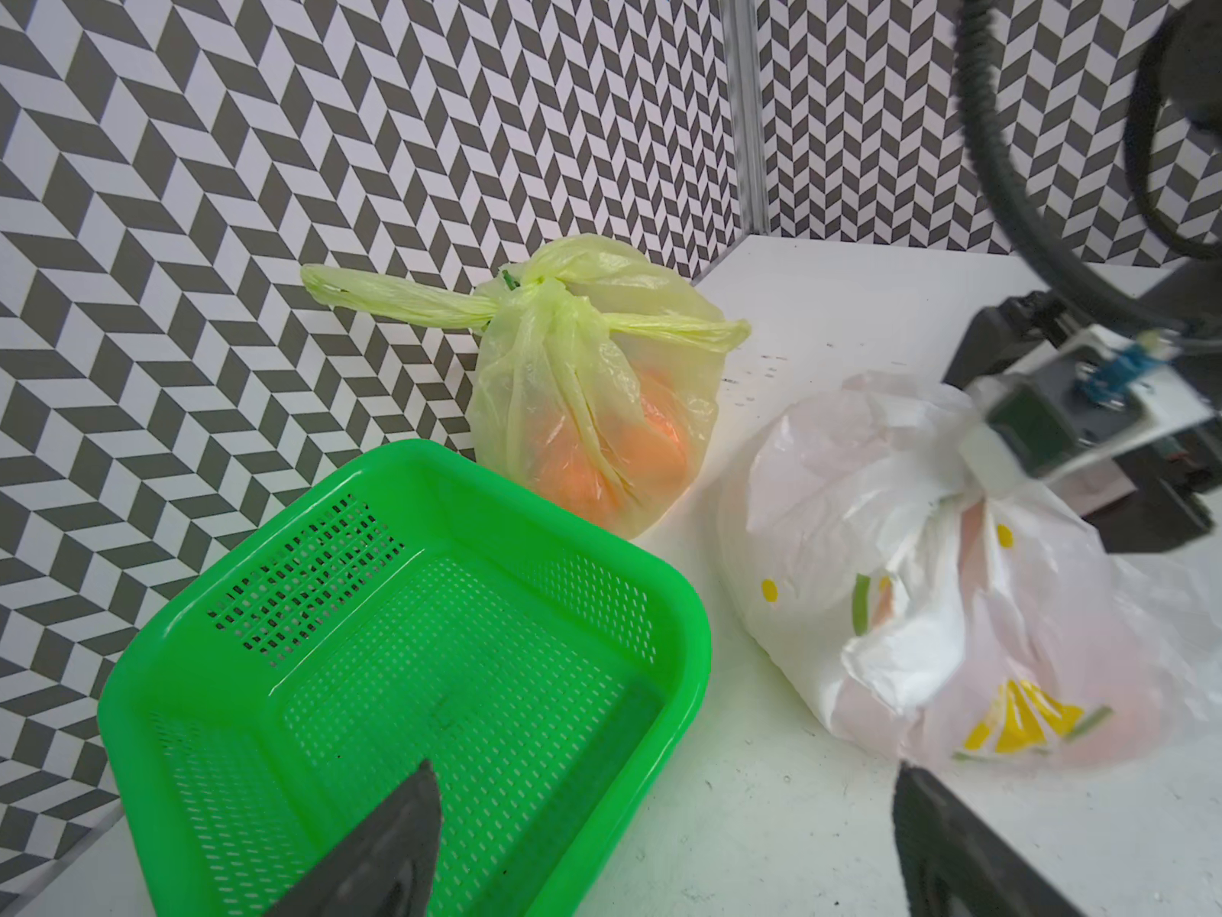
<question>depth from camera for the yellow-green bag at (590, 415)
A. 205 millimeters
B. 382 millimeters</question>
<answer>B</answer>
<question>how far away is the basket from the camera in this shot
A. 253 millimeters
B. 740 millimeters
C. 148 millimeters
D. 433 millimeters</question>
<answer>D</answer>
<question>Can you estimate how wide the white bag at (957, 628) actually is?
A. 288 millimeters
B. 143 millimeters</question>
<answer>B</answer>
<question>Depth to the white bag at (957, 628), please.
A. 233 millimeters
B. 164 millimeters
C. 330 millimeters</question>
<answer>A</answer>
